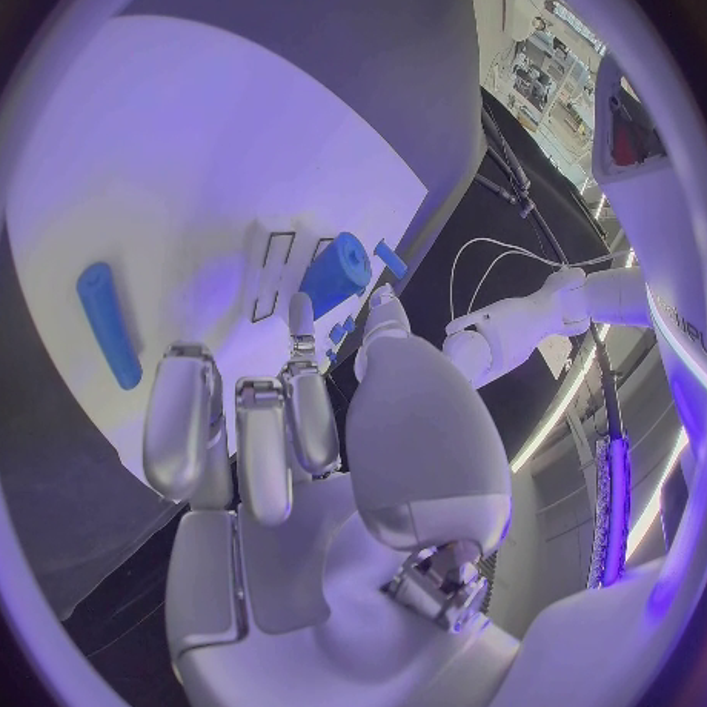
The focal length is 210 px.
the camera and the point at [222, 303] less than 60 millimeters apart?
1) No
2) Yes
1) No

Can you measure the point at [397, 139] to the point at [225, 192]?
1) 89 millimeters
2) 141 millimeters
2) 141 millimeters

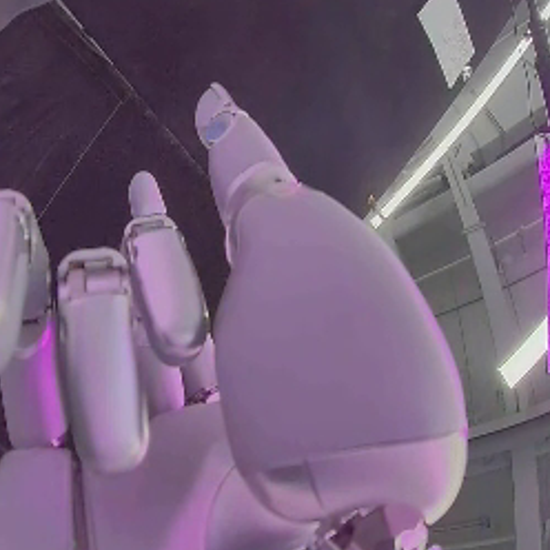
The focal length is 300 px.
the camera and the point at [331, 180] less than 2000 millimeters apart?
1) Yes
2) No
1) Yes

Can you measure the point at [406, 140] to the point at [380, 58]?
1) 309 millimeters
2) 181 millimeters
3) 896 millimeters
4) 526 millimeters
1) 309 millimeters

